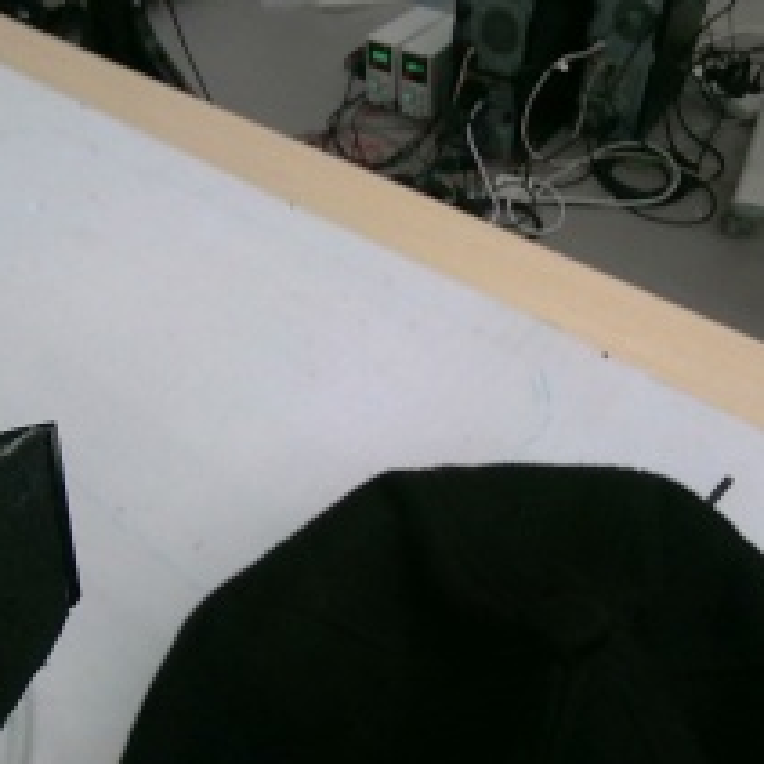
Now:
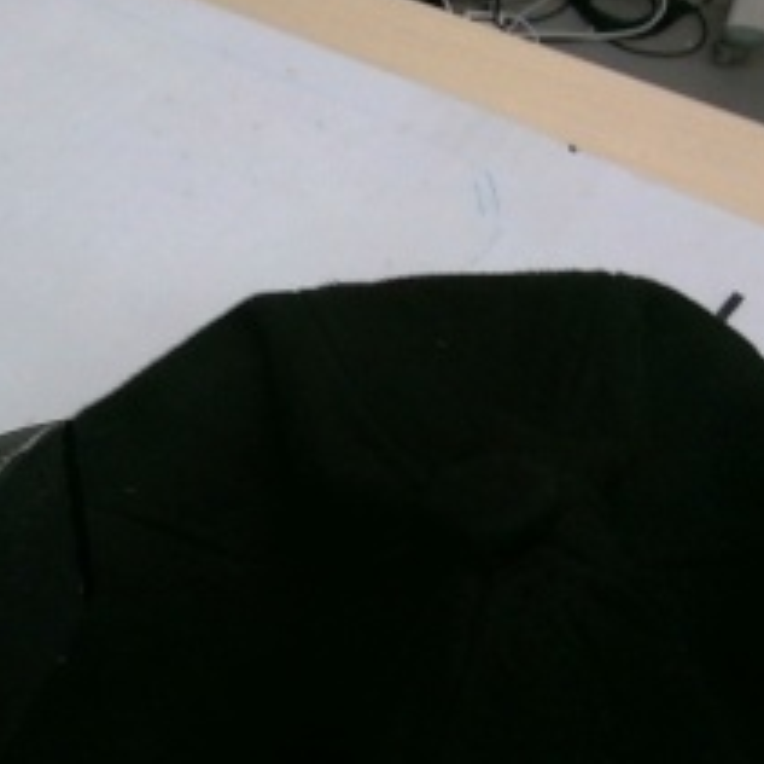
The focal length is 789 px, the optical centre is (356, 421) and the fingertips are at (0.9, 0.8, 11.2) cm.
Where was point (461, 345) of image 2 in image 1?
[532, 512]
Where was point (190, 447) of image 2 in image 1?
[349, 574]
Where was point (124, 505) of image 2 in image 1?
[312, 612]
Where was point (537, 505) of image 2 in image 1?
[597, 628]
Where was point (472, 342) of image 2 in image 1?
[540, 510]
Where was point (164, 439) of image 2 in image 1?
[332, 568]
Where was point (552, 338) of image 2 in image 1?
[595, 510]
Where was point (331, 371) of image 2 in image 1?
[444, 527]
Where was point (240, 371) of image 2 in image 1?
[385, 524]
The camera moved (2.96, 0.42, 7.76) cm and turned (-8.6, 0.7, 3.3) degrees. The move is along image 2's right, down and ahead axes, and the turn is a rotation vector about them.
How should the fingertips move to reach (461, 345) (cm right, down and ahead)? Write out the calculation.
In image 1: (532, 512)
Lens distortion: small
Without the rotation = (532, 512) rotated by (8.6, -0.7, -3.3) degrees = (523, 383)
Parallax in x = 523 − 461 = 62 px
Pixels from centre = 523 − 356 = 167 px
Depth = (focal length × move right − pixels from centre × move ahead) ÷ parallax = (789 × 2.96 − 167 × 7.76) ÷ 62 = (2335.44 − 1295.92) ÷ 62 = 1039.52 ÷ 62 = 16.8 cm
Right of the camera = (x − centre x) × depth ÷ focal length = (461 − 356) × 16.8 ÷ 789 = 2.2 cm
Down from the camera = (y − centre y) × depth ÷ focal length = (345 − 421) × 16.8 ÷ 789 = -1.6 cm
Offset = (right, down, depth) − fingertips = (2.2, -1.6, 16.8) − (0.9, 0.8, 11.2) = (1.3, -2.4, 5.6) cm
Between the fingers? no
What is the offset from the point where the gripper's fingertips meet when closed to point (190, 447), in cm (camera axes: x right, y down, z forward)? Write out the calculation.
In image 1: (349, 574)
Lens distortion: small
Without the rotation = (349, 574) rotated by (8.6, -0.7, -3.3) degrees = (345, 454)
Parallax in x = 345 − 190 = 155 px
Pixels from centre = 345 − 356 = -11 px
Depth = (focal length × move right − pixels from centre × move ahead) ÷ parallax = (789 × 2.96 − (-11) × 7.76) ÷ 155 = (2335.44 − (-85.36)) ÷ 155 = 2420.8 ÷ 155 = 15.6 cm
Right of the camera = (x − centre x) × depth ÷ focal length = (190 − 356) × 15.6 ÷ 789 = -3.3 cm
Down from the camera = (y − centre y) × depth ÷ focal length = (447 − 421) × 15.6 ÷ 789 = 0.5 cm
Offset = (right, down, depth) − fingertips = (-3.3, 0.5, 15.6) − (0.9, 0.8, 11.2) = (-4.2, -0.3, 4.4) cm
Between the fingers? no
